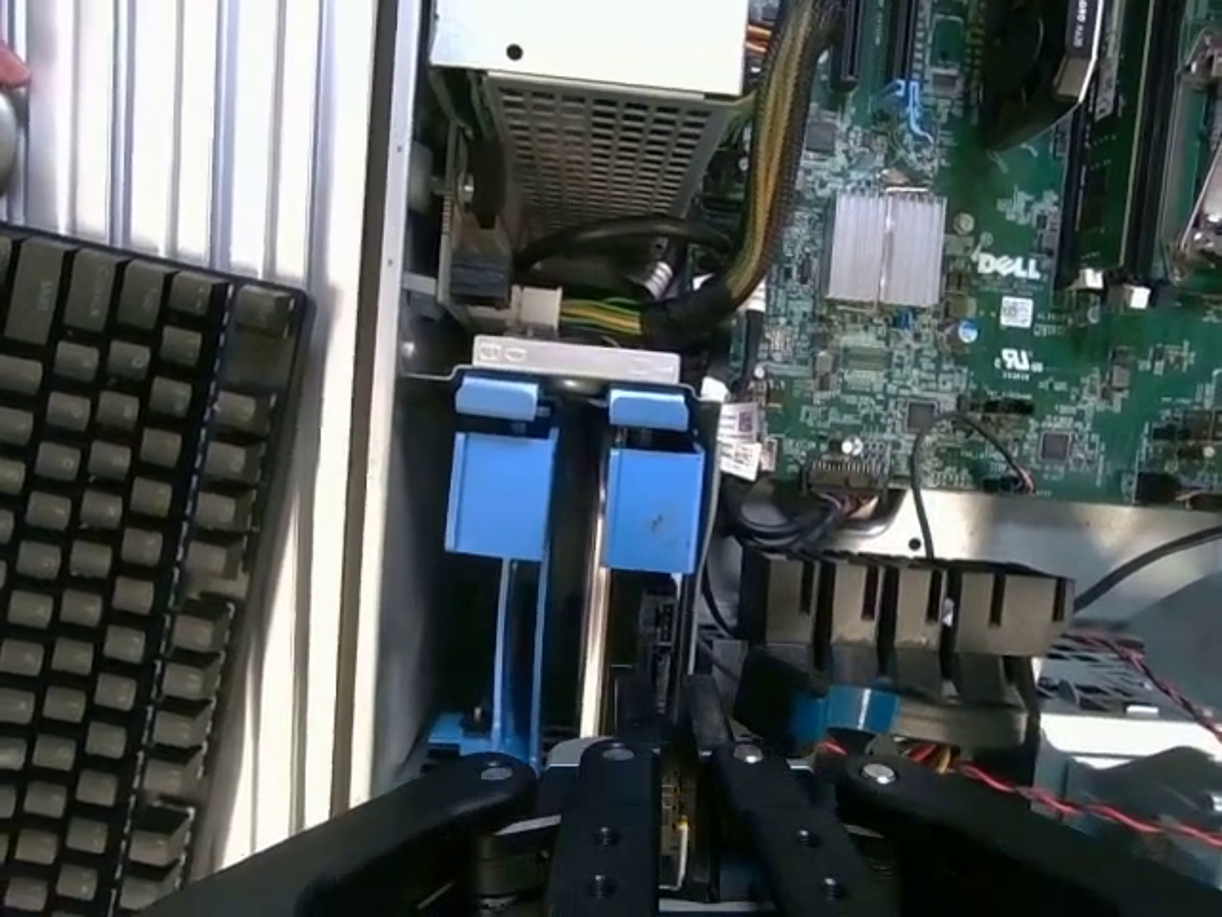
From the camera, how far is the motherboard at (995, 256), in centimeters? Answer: 30.5 cm
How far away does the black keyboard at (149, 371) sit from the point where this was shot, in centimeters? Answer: 28.1 cm
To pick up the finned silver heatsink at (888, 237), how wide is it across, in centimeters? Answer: 4.5 cm
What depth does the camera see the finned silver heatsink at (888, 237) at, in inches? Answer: 11.6 in
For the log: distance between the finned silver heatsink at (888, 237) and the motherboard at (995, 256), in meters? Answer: 0.049 m
